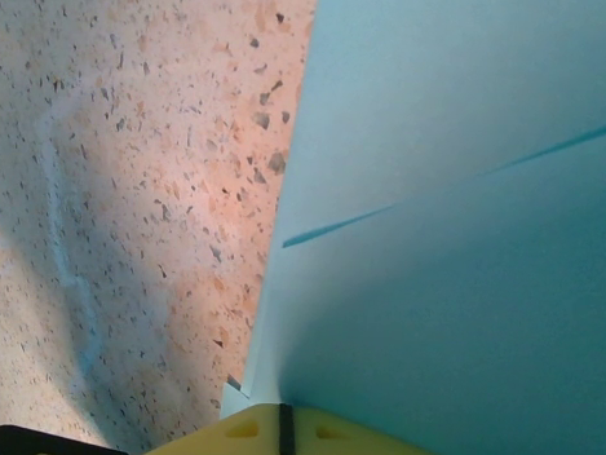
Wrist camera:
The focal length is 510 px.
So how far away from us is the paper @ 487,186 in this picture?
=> About 5.7 cm.
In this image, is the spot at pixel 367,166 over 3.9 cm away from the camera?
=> Yes.
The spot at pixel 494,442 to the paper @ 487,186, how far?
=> About 3.3 cm.
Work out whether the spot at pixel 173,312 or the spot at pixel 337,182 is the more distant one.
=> The spot at pixel 173,312.
